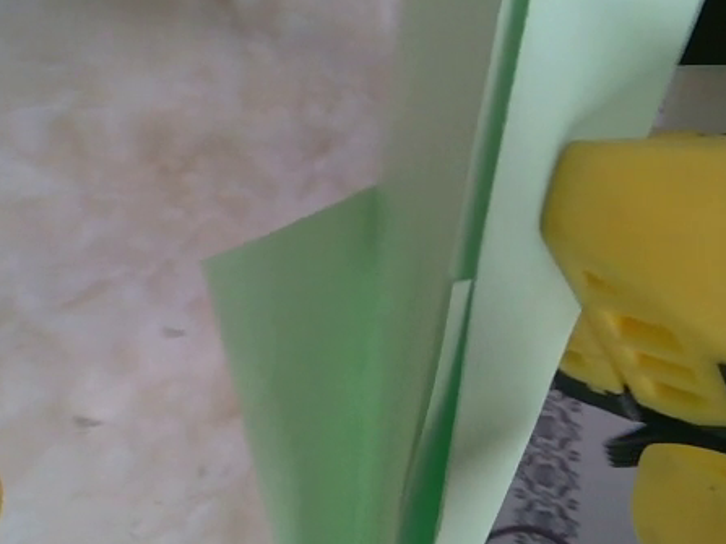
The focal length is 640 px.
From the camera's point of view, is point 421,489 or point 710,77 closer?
point 421,489

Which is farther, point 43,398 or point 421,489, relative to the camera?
point 43,398

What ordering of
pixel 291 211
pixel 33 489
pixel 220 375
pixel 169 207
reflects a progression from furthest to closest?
1. pixel 291 211
2. pixel 220 375
3. pixel 169 207
4. pixel 33 489

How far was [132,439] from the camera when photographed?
0.815 ft

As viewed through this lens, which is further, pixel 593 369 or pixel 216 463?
pixel 216 463

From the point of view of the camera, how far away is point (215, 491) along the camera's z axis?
30.0 cm

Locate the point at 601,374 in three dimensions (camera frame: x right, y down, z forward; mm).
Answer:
(46, 19, 127)

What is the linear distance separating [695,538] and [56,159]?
0.20 m

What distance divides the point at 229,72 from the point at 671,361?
0.796 feet

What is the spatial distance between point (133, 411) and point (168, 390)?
20 mm

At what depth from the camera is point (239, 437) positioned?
12.43 inches

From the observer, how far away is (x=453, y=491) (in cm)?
9.1

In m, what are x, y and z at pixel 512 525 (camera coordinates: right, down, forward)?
(0.105, 0.179, 0.470)

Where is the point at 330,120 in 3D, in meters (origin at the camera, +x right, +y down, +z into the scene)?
(-0.020, -0.092, 0.384)

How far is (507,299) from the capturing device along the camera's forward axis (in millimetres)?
88

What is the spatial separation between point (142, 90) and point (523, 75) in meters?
0.20

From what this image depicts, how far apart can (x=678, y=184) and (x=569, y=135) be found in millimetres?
15

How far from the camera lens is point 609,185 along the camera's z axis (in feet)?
0.27

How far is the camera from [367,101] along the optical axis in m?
0.43

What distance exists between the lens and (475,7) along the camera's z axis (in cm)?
7.9

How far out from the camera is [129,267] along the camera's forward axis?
0.24 meters

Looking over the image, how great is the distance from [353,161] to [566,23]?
336 mm

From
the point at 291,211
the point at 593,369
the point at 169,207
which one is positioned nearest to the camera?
the point at 593,369
